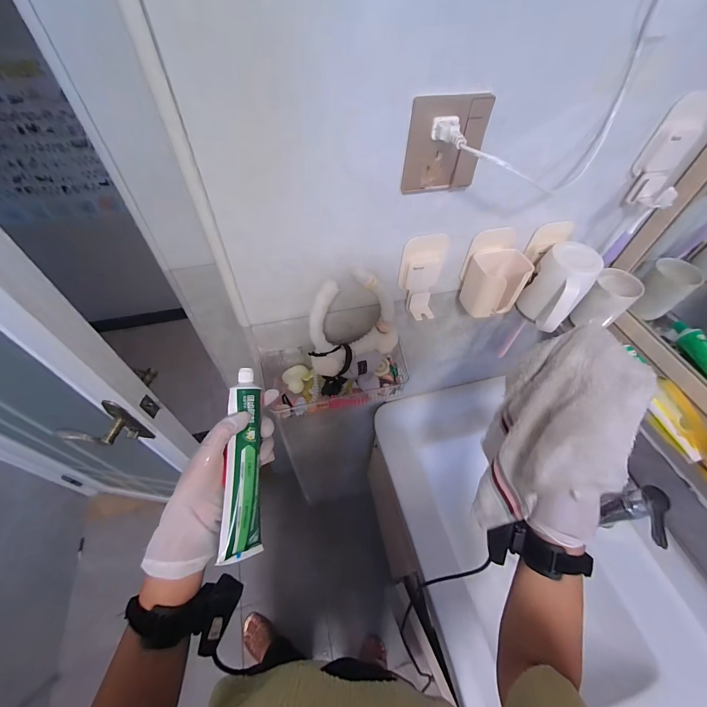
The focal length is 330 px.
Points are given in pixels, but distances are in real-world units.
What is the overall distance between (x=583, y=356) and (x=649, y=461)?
547 millimetres

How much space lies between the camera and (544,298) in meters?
0.50

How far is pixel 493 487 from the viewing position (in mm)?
379

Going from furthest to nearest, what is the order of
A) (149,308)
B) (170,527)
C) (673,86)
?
(149,308) > (673,86) > (170,527)

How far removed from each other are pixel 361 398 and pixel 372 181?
332mm

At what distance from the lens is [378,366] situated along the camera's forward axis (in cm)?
57.0

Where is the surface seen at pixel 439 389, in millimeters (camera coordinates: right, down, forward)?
(212, 89, 806)

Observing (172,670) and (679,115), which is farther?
(679,115)

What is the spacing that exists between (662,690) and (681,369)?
0.52 m

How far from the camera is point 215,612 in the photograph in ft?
1.14

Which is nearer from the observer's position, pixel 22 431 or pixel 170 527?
pixel 170 527

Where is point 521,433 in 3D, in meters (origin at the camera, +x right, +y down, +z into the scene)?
(0.181, 0.087, 0.354)

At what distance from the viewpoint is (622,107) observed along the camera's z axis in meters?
0.37

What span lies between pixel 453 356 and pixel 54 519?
62.08 inches

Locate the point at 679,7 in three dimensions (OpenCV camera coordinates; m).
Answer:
(0.309, -0.328, 0.309)

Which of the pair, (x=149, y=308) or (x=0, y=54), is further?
(x=149, y=308)

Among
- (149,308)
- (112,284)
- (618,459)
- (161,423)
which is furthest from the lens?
(149,308)

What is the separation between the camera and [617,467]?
28.3 cm

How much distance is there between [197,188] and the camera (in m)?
0.33

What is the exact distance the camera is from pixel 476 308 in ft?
1.65

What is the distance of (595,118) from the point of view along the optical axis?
0.37 meters

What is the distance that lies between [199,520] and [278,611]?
4.715ft

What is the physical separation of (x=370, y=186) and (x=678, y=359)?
57.0cm
